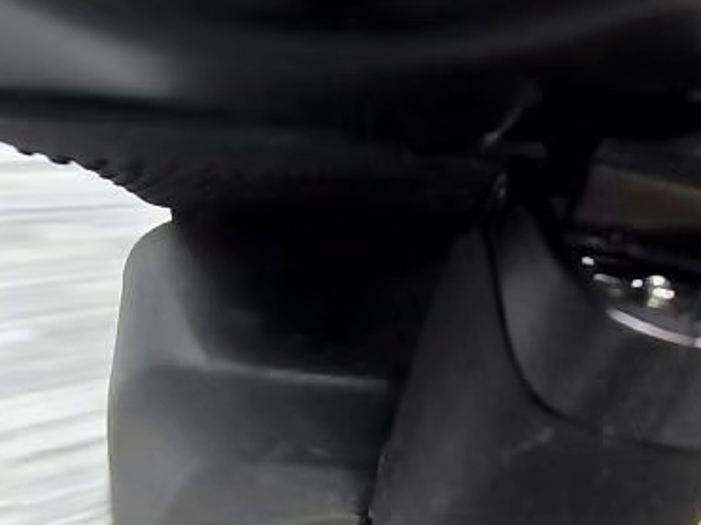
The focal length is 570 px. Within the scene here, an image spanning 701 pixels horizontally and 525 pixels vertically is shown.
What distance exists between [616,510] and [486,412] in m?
0.020

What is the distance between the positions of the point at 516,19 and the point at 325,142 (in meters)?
0.022

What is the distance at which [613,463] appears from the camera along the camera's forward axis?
0.063 meters

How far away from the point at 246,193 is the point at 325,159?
17mm

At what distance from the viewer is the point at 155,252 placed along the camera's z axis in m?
0.095

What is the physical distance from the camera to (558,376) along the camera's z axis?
0.062 meters

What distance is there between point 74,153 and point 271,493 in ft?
0.195

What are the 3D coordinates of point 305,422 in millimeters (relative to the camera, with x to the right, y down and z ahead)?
(-7, 25, 85)

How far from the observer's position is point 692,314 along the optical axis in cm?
6.0

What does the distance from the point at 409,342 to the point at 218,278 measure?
0.106 feet

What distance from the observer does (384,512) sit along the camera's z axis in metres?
0.085

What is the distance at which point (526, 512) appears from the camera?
68 mm

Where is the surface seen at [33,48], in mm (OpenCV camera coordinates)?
(-29, -19, 53)

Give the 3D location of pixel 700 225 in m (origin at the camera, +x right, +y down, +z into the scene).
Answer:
(0.038, -0.004, 0.063)

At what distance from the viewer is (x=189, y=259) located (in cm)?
9.3

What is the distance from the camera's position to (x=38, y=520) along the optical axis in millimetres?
530

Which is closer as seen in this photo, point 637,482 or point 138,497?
point 637,482

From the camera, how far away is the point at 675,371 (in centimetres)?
5.8

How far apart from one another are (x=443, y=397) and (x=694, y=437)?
0.029 m

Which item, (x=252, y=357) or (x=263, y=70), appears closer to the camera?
(x=263, y=70)
